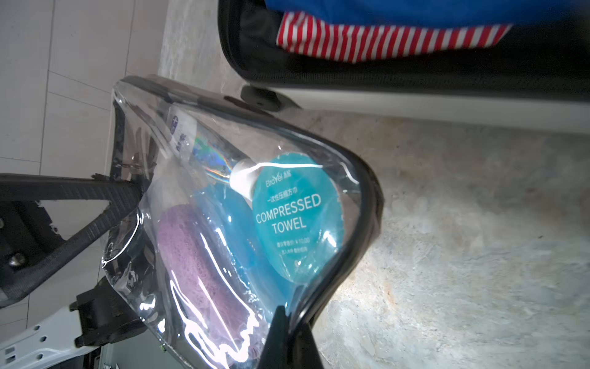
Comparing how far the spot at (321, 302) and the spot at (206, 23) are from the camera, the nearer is the spot at (321, 302).
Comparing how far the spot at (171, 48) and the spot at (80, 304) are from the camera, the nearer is the spot at (80, 304).
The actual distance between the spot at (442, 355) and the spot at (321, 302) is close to 21.0 centimetres.
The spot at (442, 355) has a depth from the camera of 20.0 centimetres.
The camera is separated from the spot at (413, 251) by 21.5 centimetres.
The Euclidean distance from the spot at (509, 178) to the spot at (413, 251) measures 9.7 centimetres.
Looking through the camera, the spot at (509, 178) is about 17.8 centimetres away.
